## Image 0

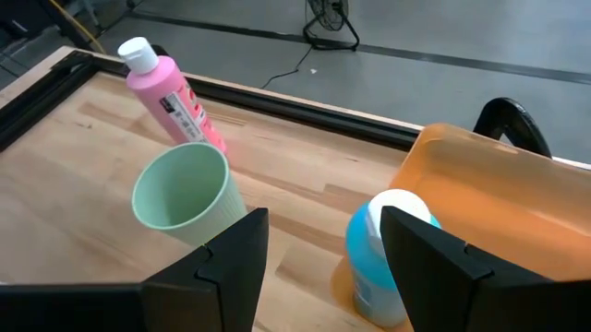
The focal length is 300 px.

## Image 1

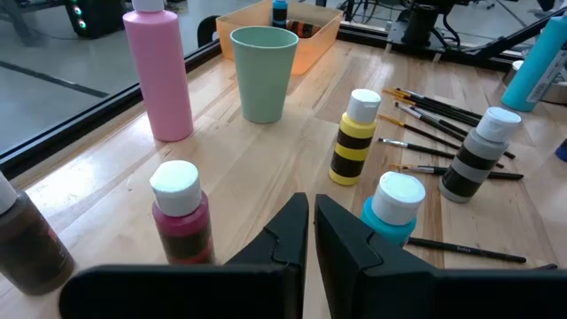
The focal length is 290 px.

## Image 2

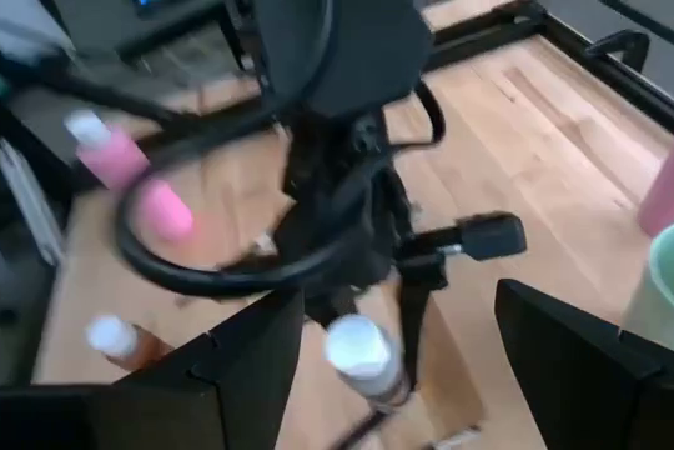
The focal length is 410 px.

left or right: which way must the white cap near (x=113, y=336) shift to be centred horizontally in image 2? right
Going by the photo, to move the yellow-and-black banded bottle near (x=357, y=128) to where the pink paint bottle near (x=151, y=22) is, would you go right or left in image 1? left
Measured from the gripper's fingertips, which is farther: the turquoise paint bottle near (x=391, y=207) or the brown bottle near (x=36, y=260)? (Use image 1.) the brown bottle
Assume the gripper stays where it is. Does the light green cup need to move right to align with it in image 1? yep
